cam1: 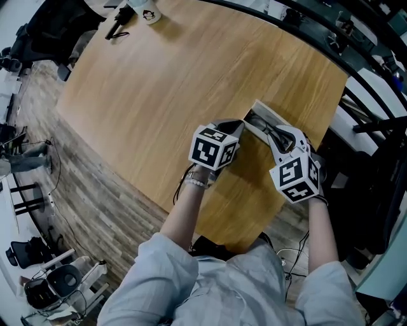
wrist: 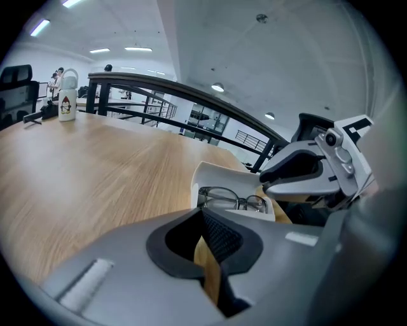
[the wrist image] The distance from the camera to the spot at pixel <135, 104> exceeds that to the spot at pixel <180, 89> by 625 mm.
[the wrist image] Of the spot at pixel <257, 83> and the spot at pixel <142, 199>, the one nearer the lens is the spot at pixel <142, 199>.
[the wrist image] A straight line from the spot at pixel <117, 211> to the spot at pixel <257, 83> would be 5498 mm long.
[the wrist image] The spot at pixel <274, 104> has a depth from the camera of 3972 mm.
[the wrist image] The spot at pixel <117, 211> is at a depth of 85 mm.
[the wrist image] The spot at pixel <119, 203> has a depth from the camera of 93 mm.
